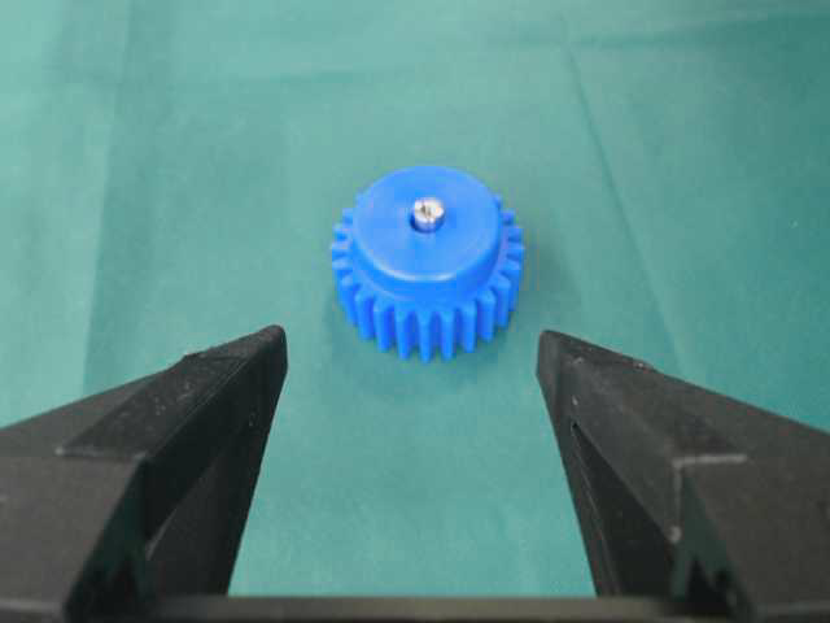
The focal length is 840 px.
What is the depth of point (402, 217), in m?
0.333
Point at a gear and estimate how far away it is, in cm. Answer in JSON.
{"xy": [428, 249], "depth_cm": 32.4}
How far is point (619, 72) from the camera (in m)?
0.440
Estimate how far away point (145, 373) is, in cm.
35.0
